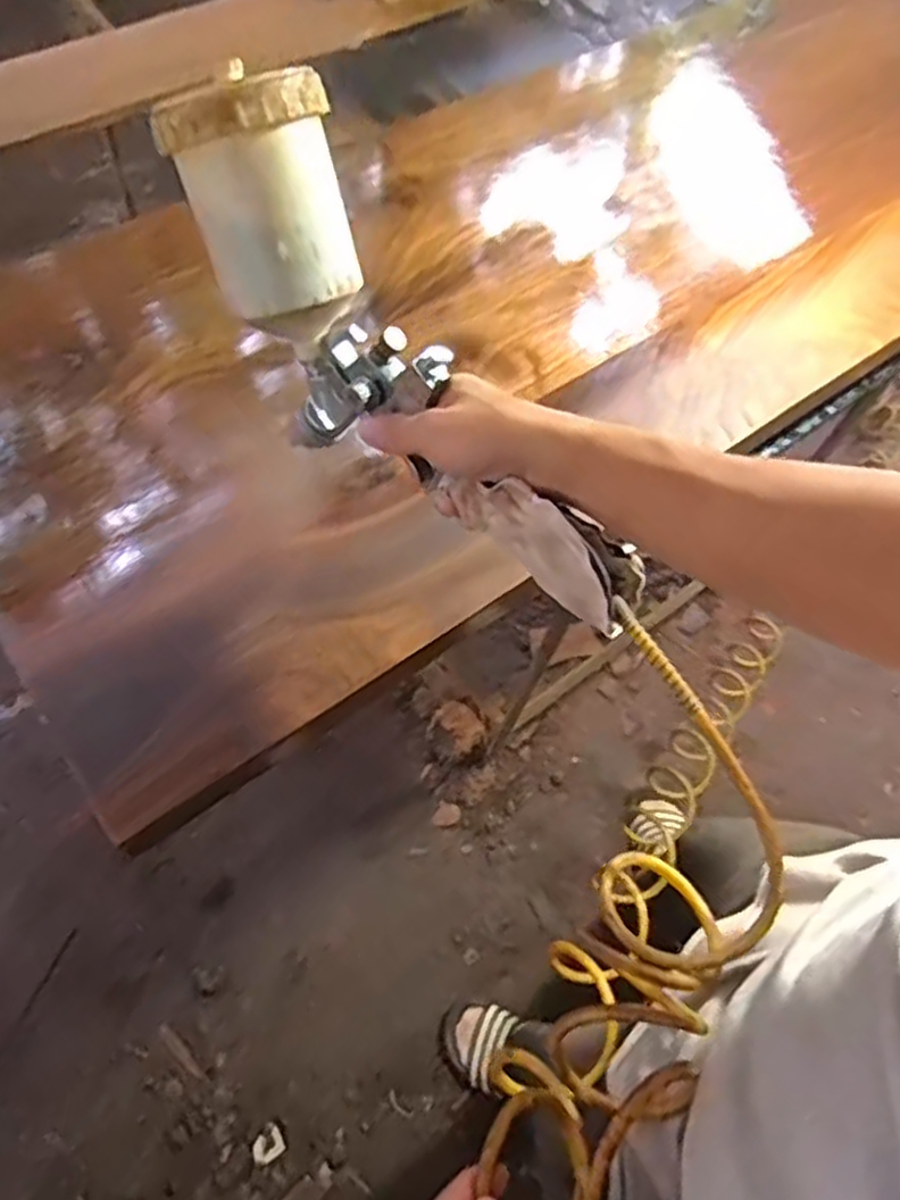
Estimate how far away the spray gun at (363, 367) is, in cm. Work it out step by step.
Endpoints: (232, 72), (607, 640)
Physical span ≈ 41.4 cm
Span in the image = √((607 - 232)² + (640 - 72)²) = 681 px
Focal length ≈ 800 px
Distance = focal length × physical span / span in the image = 800 × 41.4 / 681 = 48.6 cm
